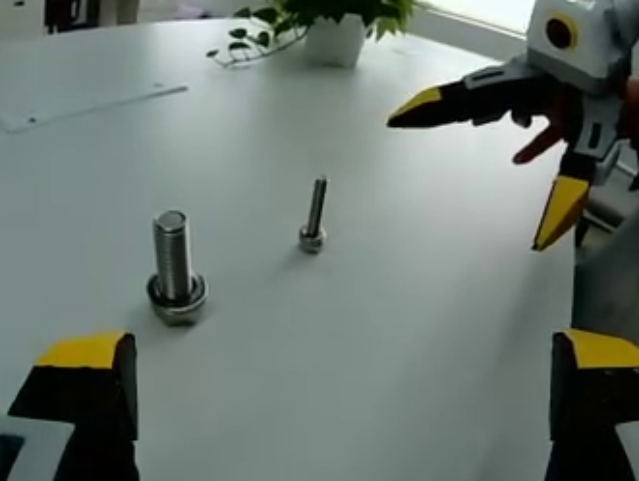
### What's the distance to point x=35, y=441 from the camera position in mm?
147 mm

### Estimate the distance that separates point x=230, y=396 and point x=398, y=103. Use mm.
638 mm

### in the picture how much farther away point x=300, y=6 is than point x=124, y=346
Use mm.
662 mm

### Please estimate how far point x=124, y=346 lies from point x=300, y=6. Use mm.
839 mm

### Which is farther out, point x=78, y=182 or point x=230, y=396?
point x=78, y=182

### Say the depth of point x=398, y=103. Use mm.
710 mm

